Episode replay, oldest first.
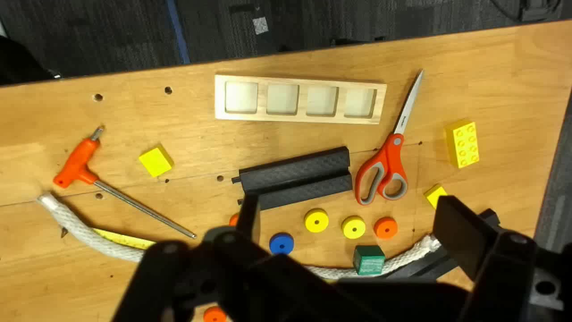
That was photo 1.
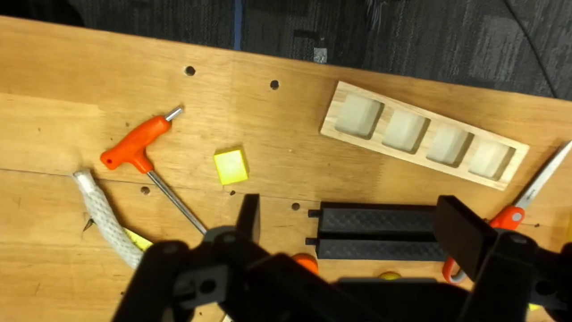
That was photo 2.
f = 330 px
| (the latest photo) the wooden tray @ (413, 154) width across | 0.05 metres |
